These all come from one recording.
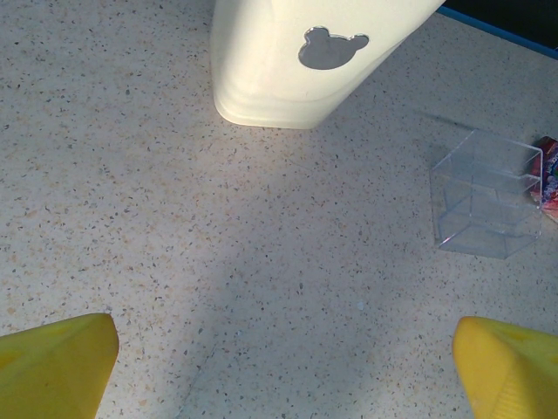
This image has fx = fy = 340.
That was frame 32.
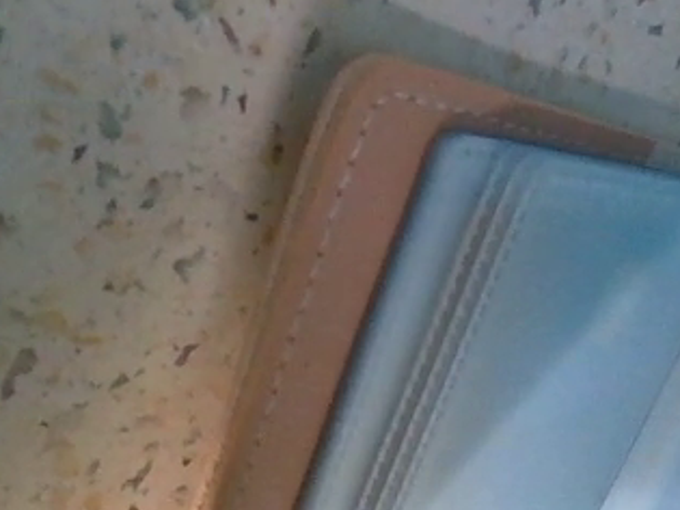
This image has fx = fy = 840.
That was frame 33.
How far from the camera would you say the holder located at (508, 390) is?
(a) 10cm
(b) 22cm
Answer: a
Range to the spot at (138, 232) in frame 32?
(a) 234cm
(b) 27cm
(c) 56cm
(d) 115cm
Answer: b
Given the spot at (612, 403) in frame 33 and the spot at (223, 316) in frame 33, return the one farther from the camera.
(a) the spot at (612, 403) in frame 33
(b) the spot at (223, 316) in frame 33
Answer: a
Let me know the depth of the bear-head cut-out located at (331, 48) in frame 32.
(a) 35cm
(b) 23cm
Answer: b
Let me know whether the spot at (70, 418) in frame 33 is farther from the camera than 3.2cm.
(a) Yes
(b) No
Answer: a
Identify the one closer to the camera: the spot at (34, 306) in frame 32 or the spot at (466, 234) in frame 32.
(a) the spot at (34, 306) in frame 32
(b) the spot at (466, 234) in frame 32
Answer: a
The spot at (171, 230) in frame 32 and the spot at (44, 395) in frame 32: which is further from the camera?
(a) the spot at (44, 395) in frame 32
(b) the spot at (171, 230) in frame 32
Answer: b
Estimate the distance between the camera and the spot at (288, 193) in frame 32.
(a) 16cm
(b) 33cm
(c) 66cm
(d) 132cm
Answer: b
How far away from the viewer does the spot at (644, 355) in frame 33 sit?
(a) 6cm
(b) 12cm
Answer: b
